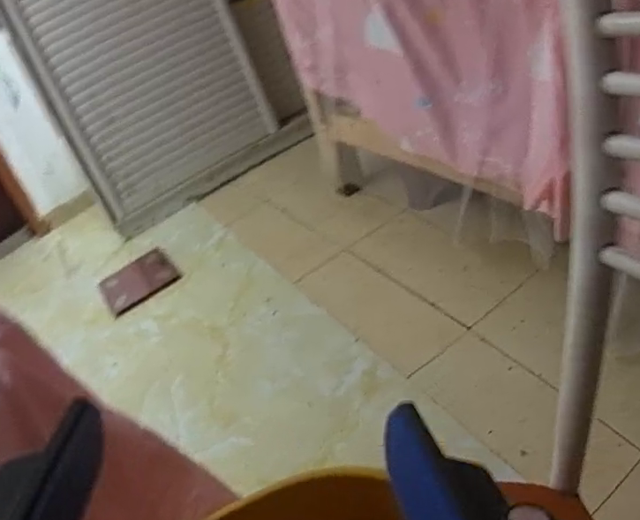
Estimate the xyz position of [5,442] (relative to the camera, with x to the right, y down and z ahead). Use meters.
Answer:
(-0.153, 0.091, 0.225)

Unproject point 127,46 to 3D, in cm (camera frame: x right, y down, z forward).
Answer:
(-68.2, -79.4, 179.7)

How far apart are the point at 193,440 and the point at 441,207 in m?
0.948

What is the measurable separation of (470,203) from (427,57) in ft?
1.141

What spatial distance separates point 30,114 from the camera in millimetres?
2199

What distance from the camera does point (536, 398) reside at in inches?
39.76

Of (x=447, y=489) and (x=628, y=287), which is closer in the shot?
(x=447, y=489)

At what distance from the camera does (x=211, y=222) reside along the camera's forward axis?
6.480 ft

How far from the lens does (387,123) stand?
1393 millimetres

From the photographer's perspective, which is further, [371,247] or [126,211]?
[126,211]

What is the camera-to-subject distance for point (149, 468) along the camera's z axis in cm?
34.1

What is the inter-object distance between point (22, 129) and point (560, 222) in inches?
89.61

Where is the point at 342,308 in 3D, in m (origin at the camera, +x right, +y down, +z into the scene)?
(0.060, 0.123, 1.393)

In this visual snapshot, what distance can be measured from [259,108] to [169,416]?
1376mm

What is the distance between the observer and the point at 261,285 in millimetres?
1567

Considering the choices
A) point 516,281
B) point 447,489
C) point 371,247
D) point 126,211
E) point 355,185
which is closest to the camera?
point 447,489

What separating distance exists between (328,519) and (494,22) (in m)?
1.013

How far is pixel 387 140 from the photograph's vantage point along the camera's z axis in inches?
57.85

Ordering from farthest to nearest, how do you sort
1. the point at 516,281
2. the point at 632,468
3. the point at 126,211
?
the point at 126,211, the point at 516,281, the point at 632,468

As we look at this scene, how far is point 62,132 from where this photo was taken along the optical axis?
1.787 meters

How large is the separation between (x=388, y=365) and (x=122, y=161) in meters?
1.330

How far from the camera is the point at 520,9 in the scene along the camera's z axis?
0.919 meters

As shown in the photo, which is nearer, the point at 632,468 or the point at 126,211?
the point at 632,468
